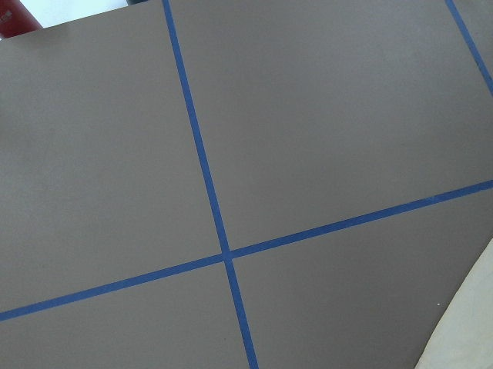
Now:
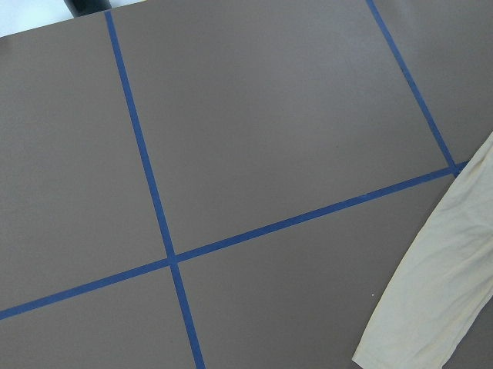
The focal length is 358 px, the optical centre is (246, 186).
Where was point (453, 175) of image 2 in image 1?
out of view
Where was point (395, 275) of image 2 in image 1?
[464, 285]
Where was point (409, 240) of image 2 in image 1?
[480, 247]
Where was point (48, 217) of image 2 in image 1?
[105, 207]
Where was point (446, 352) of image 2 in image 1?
out of view
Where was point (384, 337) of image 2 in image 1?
[449, 350]
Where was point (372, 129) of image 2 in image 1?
[442, 126]
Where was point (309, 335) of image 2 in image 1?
[368, 342]
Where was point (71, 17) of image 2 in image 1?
[126, 5]
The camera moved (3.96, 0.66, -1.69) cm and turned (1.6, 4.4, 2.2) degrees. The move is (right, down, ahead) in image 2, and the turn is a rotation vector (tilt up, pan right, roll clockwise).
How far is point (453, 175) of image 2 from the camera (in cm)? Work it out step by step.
Match in image 1: out of view, so can't triangulate
Depth by eye ≈ 49.1 cm
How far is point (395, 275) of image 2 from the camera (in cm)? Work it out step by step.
Match in image 1: (464, 285)
Lens distortion: small
Corrected for the turn = (464, 285) rotated by (-1.6, -4.4, -2.2) degrees = (433, 284)
Shift in x = 433 − 395 = 38 px
Pixels from centre = 433 − 246 = 187 px
Depth = (focal length × move right − pixels from centre × move ahead) / shift = (358 × 3.96 − 187 × (-1.69)) / 38 = (1417.68 − (-316.03)) / 38 = 1733.71 / 38 = 45.6 cm
